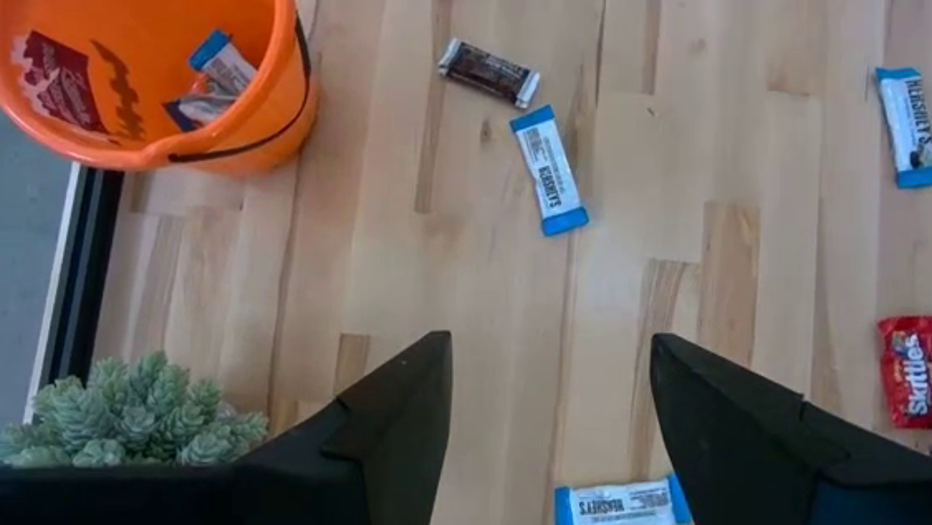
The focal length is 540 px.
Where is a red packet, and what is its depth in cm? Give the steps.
Pixel: (927, 341)
Edge pixels: (927, 317), (927, 428)
Apparent size = 428 - 317 = 111 px
Physical size ≈ 8.1 cm
Depth = focal length × physical size / apparent size = 540 × 8.1 / 111 = 39.4 cm
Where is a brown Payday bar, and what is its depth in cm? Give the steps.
Pixel: (469, 65)
Edge pixels: (444, 54), (534, 92)
Apparent size = √((534 - 444)² + (92 - 54)²) = 98 px
Physical size ≈ 7.6 cm
Depth = focal length × physical size / apparent size = 540 × 7.6 / 98 = 41.9 cm
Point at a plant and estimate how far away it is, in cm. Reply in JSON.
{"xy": [144, 416], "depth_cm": 29.1}
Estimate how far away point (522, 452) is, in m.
0.393
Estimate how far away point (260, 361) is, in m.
0.401
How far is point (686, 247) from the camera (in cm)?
40.8
